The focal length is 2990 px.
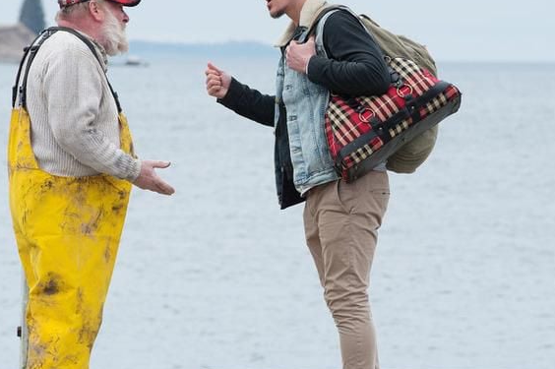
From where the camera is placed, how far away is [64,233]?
1019cm

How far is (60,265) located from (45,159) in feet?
1.21

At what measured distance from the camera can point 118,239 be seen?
10.7 m

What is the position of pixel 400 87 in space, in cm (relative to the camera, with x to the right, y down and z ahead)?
(43, -34, 1054)

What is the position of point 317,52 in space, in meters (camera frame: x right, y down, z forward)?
(0.14, -0.47, 10.64)

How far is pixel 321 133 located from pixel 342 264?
477mm

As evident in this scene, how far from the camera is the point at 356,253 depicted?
34.8ft

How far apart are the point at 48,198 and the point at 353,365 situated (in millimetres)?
1314

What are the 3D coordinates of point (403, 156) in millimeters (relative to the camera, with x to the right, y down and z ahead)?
(459, -100, 10845)

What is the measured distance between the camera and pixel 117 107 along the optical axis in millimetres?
10493

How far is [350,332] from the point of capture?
35.0ft

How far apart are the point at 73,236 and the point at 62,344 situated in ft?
1.22

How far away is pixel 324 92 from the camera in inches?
418

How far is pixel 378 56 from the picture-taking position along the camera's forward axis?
10433mm

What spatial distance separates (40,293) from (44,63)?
2.58ft

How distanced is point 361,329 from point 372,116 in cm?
80

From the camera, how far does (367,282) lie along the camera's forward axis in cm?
1083

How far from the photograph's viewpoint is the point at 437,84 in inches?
414
